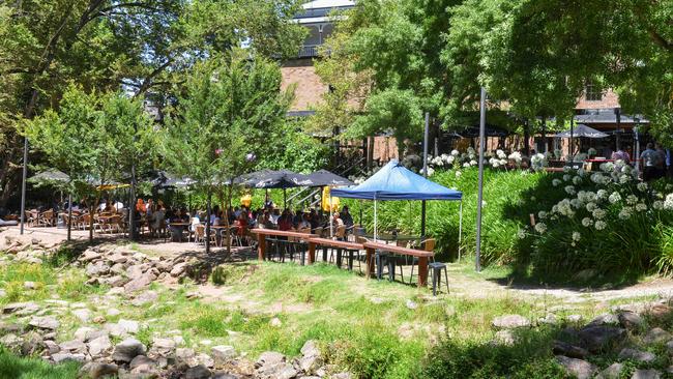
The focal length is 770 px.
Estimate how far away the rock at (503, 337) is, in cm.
1109.4
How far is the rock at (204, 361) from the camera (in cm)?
1356.2
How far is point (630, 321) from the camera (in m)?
10.594
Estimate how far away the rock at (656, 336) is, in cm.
985.2
